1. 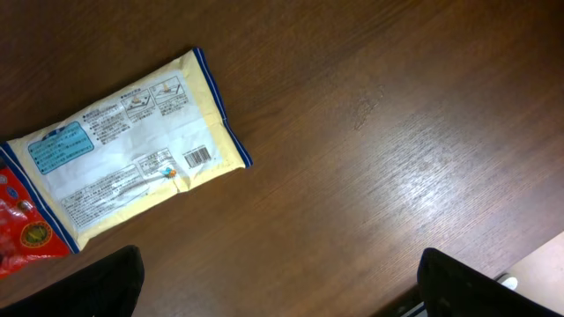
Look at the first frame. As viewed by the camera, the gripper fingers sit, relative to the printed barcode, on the right.
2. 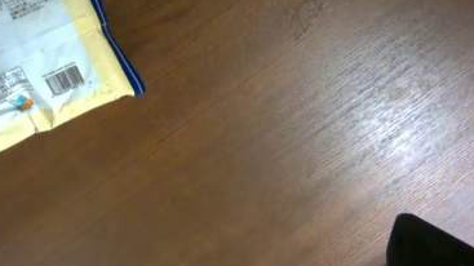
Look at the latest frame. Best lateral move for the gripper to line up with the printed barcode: left.
